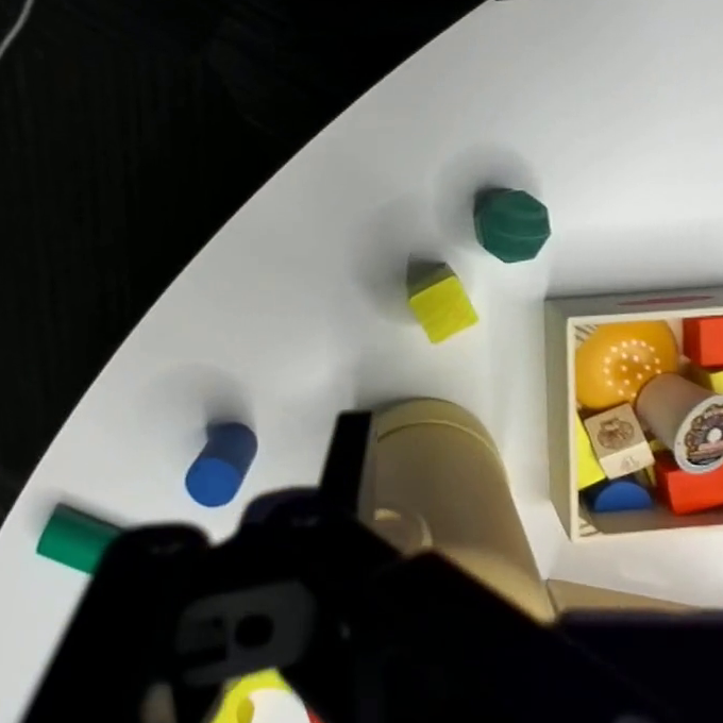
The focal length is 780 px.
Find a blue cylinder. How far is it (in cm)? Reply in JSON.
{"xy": [221, 464], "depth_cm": 42.5}
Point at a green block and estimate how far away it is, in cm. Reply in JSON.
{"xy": [513, 225], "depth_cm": 42.1}
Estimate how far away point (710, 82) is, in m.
0.455
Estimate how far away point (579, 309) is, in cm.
45.2
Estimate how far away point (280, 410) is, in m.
0.483
